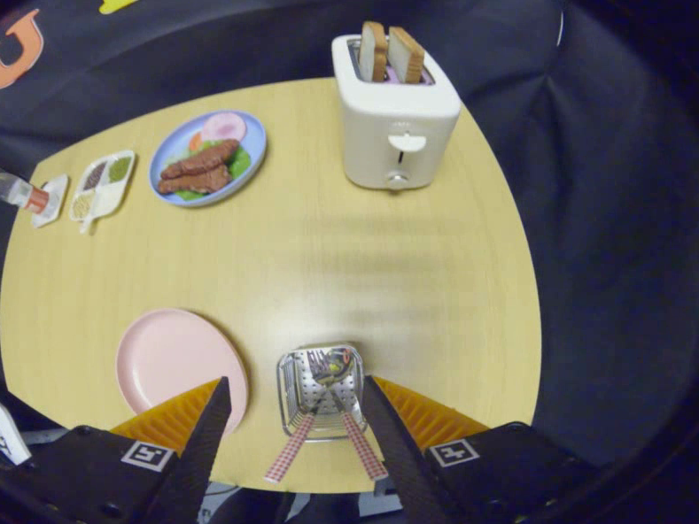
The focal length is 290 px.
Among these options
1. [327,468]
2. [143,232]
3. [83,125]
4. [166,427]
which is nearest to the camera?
[166,427]

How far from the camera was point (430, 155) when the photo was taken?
0.28 m

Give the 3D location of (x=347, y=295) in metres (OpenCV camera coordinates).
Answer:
(-0.001, 0.045, 0.337)

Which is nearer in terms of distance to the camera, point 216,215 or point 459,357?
point 459,357

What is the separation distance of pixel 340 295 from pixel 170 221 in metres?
0.28

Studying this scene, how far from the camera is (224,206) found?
1.230 feet

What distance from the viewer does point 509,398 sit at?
28.8 cm

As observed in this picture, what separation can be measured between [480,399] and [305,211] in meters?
0.37

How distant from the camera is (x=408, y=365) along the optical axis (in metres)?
0.31

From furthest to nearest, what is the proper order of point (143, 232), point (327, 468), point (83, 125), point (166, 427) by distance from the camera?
point (83, 125)
point (143, 232)
point (327, 468)
point (166, 427)

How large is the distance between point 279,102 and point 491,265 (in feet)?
1.54

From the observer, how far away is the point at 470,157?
406 millimetres

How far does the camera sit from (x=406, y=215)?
1.221 feet

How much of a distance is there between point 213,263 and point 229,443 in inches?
11.06

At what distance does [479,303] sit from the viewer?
332 mm

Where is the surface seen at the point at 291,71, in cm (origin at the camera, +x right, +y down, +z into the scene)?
(-10.2, -49.2, 49.0)

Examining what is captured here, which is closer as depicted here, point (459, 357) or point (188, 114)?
point (459, 357)

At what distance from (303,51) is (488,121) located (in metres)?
0.56

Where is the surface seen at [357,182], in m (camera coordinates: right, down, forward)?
(0.013, -0.119, 0.365)

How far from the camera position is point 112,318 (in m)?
0.32

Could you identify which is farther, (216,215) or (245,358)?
(216,215)

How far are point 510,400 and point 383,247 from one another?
299mm

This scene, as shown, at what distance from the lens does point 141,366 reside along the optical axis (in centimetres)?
28.7
